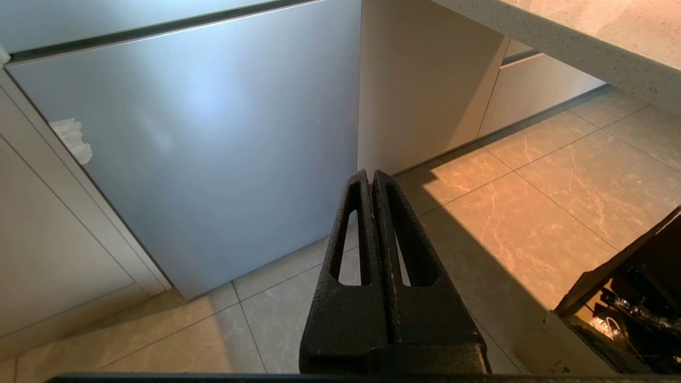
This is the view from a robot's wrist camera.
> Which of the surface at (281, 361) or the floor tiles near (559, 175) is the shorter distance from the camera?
It looks like the surface at (281, 361) is nearer.
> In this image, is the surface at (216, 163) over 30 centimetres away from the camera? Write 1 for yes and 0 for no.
1
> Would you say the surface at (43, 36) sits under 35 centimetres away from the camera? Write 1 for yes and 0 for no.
0
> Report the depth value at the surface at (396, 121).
The camera is 110.6 centimetres from the surface at (396, 121).
